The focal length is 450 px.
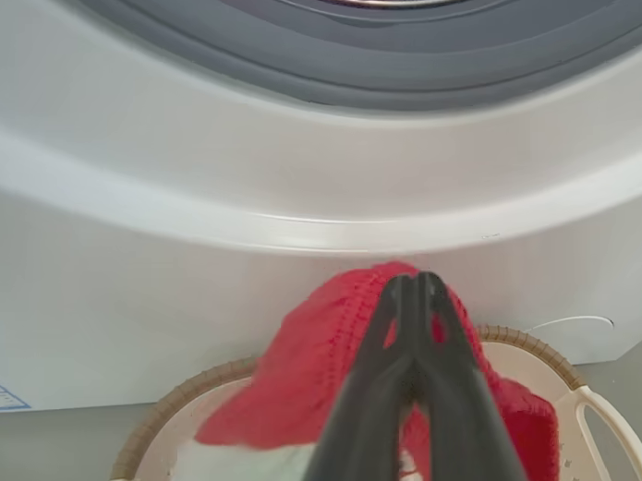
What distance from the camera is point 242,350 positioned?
299 millimetres

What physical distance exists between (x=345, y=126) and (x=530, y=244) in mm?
123

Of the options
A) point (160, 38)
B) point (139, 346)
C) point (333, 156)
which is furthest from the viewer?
point (139, 346)

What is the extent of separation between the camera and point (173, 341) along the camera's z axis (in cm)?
28.1

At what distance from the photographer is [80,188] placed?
196mm

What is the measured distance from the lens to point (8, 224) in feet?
0.637

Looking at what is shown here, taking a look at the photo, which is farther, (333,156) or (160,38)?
(333,156)

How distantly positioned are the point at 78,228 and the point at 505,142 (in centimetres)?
17.9

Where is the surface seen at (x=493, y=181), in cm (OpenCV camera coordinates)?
(8.4, -2.9, 21.2)

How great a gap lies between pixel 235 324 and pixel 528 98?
0.195 meters

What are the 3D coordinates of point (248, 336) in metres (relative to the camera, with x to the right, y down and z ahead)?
(-0.040, 0.056, 0.285)

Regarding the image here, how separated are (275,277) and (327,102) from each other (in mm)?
98

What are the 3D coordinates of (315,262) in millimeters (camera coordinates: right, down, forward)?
(-2, 11, 231)

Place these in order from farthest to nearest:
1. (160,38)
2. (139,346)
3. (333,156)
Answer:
(139,346) → (333,156) → (160,38)

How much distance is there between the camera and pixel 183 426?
0.898 feet

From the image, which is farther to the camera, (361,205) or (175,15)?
(361,205)

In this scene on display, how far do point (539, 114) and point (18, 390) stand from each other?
0.333 m

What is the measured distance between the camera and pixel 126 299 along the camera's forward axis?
241 millimetres

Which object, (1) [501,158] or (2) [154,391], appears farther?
(2) [154,391]

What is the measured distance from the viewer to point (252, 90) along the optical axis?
167mm

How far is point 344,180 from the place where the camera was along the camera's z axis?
0.681ft

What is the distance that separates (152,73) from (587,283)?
0.881 ft

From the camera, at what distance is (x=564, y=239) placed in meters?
0.229
